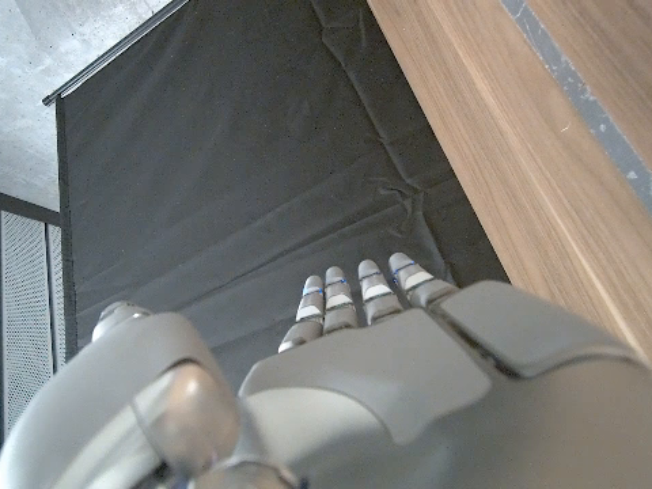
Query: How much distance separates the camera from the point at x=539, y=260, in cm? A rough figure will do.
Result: 39 cm
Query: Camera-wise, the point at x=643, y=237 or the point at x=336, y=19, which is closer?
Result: the point at x=643, y=237
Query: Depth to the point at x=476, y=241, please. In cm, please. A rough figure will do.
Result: 50 cm
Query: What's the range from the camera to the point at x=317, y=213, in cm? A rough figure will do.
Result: 56 cm
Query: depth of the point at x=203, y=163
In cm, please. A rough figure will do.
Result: 65 cm
